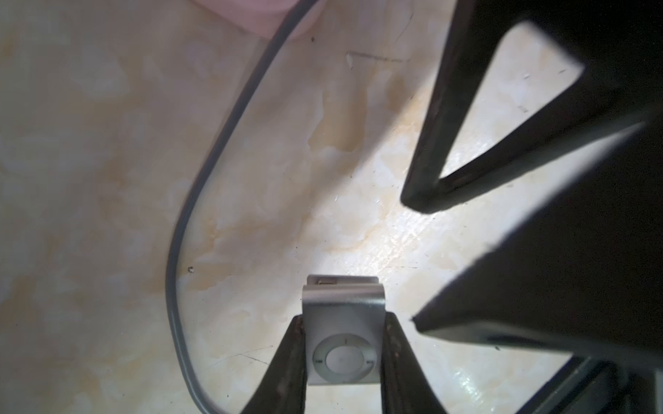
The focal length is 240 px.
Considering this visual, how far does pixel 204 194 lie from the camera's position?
0.448 ft

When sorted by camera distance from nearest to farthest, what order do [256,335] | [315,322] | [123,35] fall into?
[315,322]
[123,35]
[256,335]

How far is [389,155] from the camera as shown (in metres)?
0.137

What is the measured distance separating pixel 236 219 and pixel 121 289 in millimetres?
77

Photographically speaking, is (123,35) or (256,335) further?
(256,335)

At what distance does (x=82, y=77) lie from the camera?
123 mm

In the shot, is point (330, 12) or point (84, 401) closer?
point (330, 12)

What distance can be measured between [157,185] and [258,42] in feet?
0.295

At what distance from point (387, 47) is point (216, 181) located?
11.6 centimetres

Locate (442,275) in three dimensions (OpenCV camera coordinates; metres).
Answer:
(0.070, 0.040, 0.153)

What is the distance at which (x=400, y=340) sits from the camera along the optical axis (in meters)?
0.079

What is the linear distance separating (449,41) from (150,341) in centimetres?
20.2

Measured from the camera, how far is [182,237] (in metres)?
0.140

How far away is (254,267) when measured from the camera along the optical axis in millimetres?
146

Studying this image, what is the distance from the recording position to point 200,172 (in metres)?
0.134

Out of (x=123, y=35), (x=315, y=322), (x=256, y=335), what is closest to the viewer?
(x=315, y=322)

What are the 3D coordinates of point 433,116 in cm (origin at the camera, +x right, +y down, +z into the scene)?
(2.9, -2.4, 6.7)

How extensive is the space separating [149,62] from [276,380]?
14.7 cm

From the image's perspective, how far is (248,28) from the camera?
11.9 centimetres

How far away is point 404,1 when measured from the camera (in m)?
0.122

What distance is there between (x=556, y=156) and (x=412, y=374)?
0.074m

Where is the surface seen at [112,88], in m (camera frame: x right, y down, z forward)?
(-0.112, -0.057, 0.124)

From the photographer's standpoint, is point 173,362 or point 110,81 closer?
point 110,81
